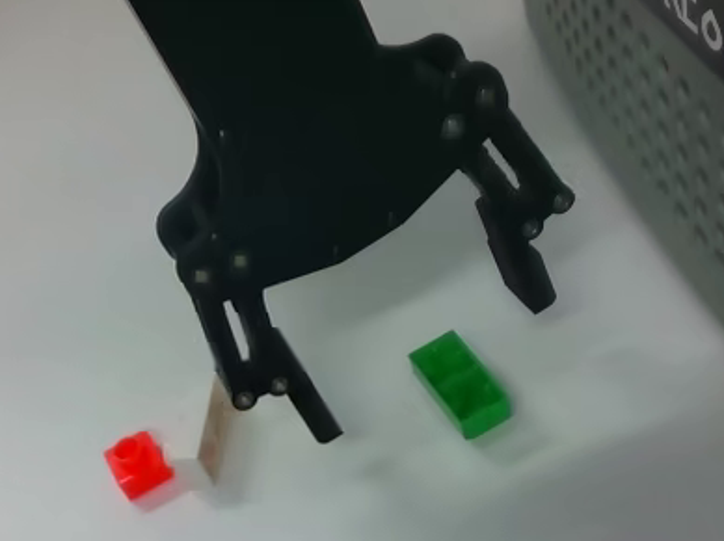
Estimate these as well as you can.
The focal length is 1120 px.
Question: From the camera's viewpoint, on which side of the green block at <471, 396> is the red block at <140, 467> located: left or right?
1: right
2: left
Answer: 2

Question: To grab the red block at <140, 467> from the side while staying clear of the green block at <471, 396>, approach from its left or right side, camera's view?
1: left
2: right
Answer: 1

